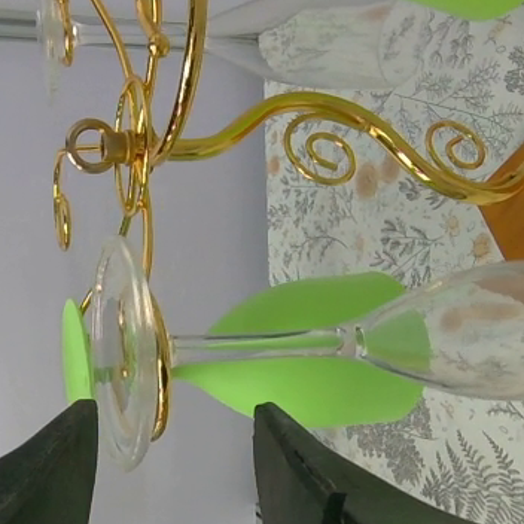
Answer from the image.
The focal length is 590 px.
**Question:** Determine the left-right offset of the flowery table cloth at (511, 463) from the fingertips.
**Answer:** Looks like 0.265 metres right.

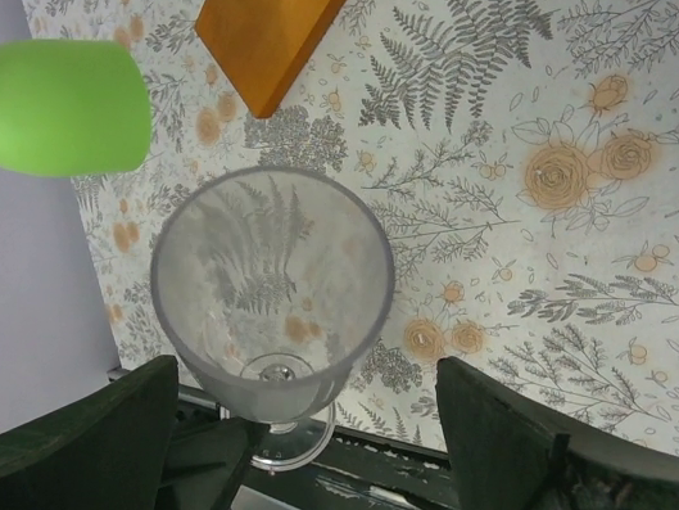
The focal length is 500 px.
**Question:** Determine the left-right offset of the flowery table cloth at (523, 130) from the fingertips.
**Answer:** Looks like 0.145 metres right.

